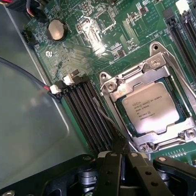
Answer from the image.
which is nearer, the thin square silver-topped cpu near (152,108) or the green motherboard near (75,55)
Pretty sure it's the thin square silver-topped cpu.

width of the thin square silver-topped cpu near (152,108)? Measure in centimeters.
4.3 centimetres, roughly.

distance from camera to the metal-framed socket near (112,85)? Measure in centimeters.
Maybe 15.9 centimetres.

